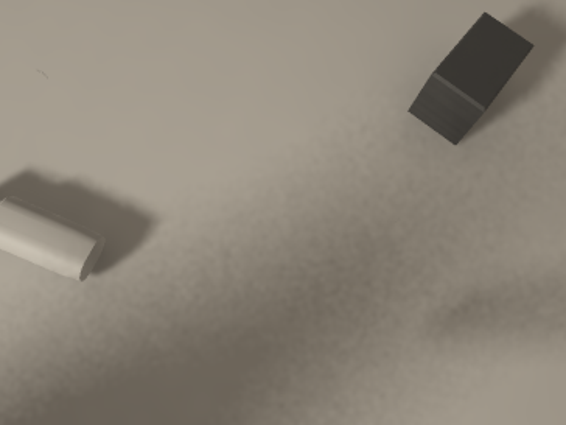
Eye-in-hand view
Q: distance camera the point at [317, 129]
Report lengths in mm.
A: 191
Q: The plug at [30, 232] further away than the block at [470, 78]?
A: No
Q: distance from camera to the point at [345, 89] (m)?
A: 0.200
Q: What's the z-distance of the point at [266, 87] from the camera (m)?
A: 0.194
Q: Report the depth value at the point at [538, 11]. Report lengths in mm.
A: 233
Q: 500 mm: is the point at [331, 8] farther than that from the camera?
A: No
